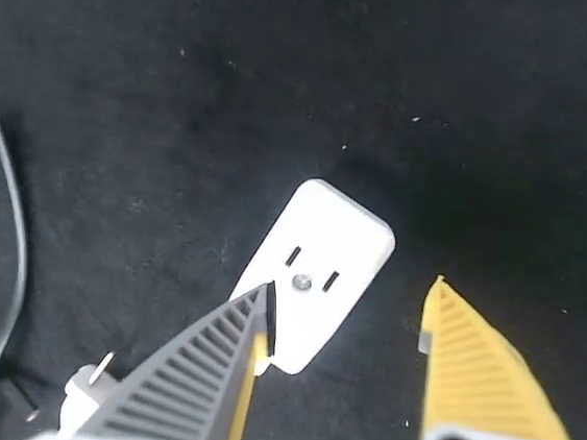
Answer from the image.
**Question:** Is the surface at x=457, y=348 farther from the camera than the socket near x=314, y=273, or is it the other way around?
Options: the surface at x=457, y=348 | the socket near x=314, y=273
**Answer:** the socket near x=314, y=273

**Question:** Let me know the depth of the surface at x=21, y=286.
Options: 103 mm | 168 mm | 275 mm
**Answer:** 168 mm

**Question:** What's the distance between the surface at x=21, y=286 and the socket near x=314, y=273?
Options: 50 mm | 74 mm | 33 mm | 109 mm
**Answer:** 109 mm

